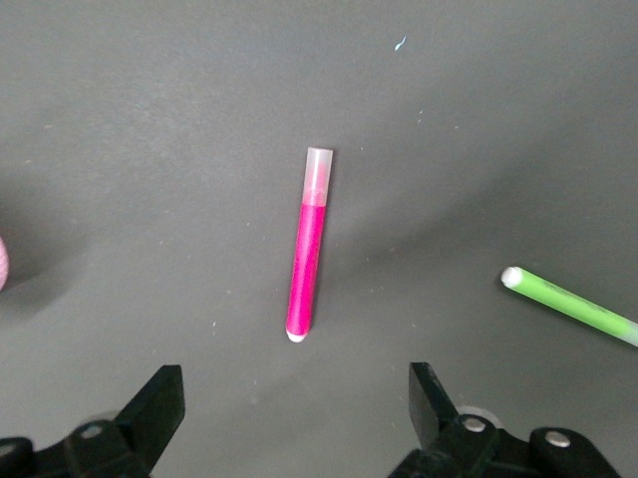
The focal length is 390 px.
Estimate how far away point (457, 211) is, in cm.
26.0
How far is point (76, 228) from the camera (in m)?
0.258
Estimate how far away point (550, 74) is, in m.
0.237
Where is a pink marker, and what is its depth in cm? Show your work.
Location: (320, 158)
Edges: (295, 342), (320, 148)
Apparent size = sqrt((320 - 295)^2 + (342 - 148)^2) = 196 px
Physical size ≈ 13.3 cm
Distance = focal length * physical size / apparent size = 390 * 13.3 / 196 = 26.5 cm
